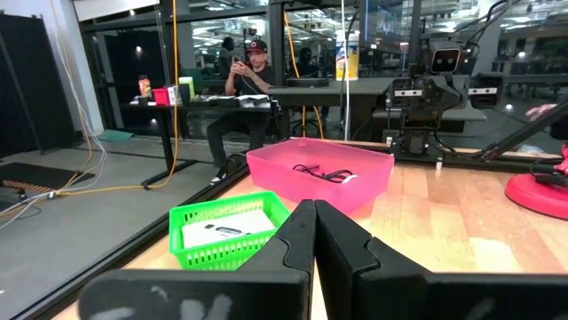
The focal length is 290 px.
If I'm looking through this camera, how far away is the person at (248, 80) in meters? Round it. Digits only.
2.6
I want the one farther from the camera, pixel (123, 71) or pixel (225, 27).
pixel (123, 71)
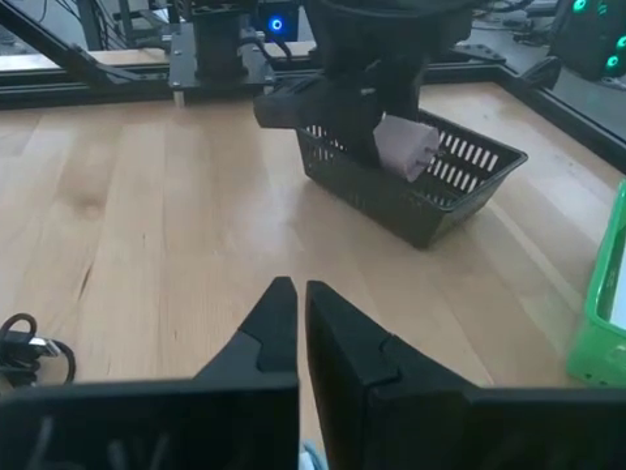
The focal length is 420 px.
If I'm looking through this camera, how far away is the basket at (432, 183) in meters? Round it. Digits only.
0.4
I want the one farther from the camera, pixel (103, 208) or pixel (94, 101).
pixel (94, 101)
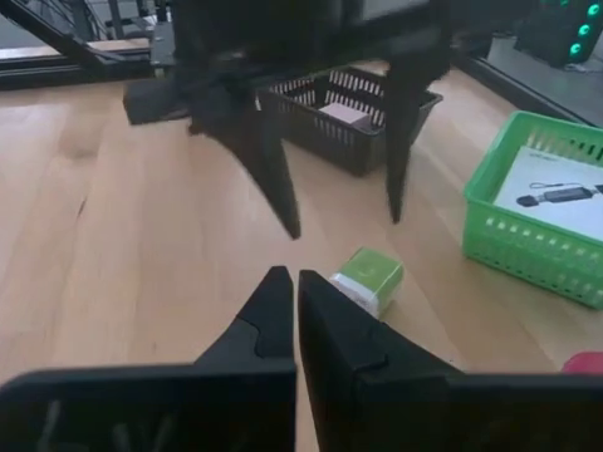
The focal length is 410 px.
If I'm looking through this camera, how far away is pixel (201, 237) in meters? Round it. Digits only.
0.3
I want the one farther from the camera, pixel (569, 33) or pixel (104, 207).
pixel (569, 33)
